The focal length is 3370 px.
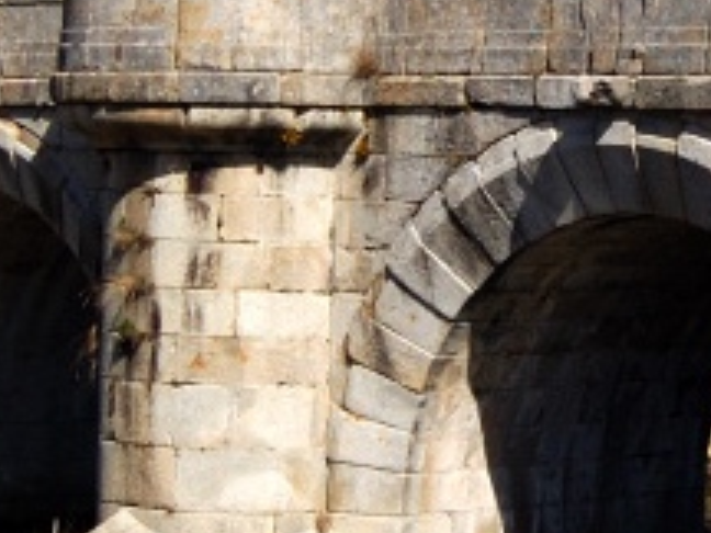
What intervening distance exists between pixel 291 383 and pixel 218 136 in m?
1.28

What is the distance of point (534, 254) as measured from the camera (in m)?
15.6

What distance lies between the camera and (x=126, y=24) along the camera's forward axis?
16.2 metres

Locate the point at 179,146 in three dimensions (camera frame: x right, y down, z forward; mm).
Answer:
(-837, -575, 16283)

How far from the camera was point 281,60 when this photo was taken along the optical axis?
52.3ft

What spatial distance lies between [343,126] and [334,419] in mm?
1506

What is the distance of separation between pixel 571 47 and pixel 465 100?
78 cm

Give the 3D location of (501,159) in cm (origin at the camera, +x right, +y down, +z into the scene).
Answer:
(66, -48, 1522)

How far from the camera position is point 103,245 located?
1710 centimetres

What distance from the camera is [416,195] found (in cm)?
1584

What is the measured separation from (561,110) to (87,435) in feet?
25.2

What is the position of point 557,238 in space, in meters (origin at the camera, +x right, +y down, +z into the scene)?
(0.92, -0.13, 15.31)

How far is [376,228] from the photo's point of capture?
16.1 metres

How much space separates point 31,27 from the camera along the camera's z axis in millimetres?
18116

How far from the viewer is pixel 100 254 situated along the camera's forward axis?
17306 millimetres

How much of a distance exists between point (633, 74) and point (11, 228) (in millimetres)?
6767

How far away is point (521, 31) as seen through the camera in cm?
1509

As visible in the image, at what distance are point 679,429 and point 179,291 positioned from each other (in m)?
3.00
